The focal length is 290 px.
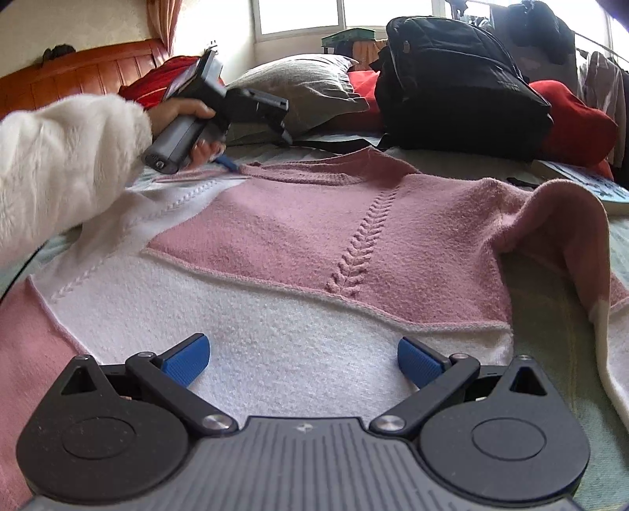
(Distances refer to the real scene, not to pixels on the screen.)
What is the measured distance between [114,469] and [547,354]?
203mm

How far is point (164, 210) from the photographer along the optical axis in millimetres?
310

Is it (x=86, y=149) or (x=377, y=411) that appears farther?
(x=86, y=149)

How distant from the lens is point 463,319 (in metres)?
0.147

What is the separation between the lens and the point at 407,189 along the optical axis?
0.961 ft

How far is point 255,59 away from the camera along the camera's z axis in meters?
2.115

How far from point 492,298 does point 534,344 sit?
42 millimetres

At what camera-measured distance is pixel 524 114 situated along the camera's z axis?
345mm

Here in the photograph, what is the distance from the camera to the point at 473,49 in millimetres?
377

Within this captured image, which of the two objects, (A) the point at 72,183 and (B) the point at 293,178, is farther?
(B) the point at 293,178

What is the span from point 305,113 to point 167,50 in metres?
1.446

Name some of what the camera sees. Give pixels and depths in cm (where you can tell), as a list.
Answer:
- grey pillow (299, 90): 55.0 cm
- fluffy white sleeve (63, 165)
- black backpack (460, 87): 35.7 cm
- booklet (590, 185)

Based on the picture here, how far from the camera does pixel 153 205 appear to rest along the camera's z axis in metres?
0.307

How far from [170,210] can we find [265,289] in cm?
19.9

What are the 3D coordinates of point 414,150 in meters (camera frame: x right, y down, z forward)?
(0.198, -0.222, 0.483)

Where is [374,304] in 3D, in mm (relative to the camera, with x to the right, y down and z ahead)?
(40, 20, 169)

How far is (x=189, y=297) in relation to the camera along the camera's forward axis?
0.619 ft
